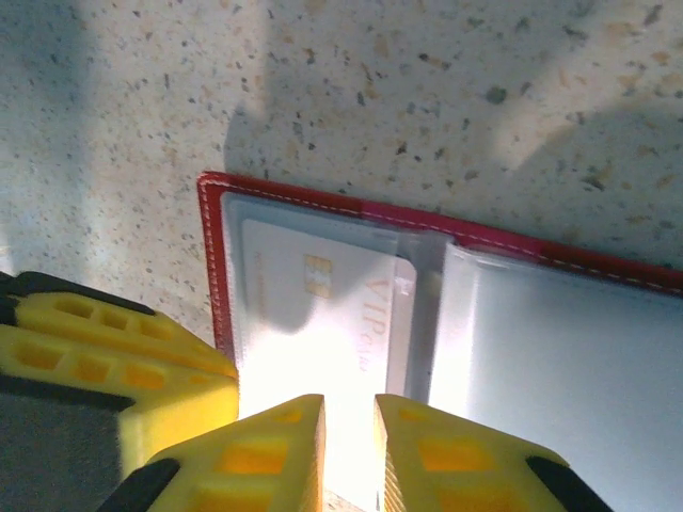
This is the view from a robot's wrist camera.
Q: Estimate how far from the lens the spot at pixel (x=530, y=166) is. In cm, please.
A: 8.1cm
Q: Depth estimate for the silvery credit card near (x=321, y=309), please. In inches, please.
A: 4.6in
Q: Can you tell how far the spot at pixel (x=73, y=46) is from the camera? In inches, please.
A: 6.2in
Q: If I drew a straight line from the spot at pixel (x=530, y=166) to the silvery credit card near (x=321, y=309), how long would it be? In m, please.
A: 0.064m
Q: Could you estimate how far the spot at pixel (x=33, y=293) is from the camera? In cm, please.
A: 11.7cm
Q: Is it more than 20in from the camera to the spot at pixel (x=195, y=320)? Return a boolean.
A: false
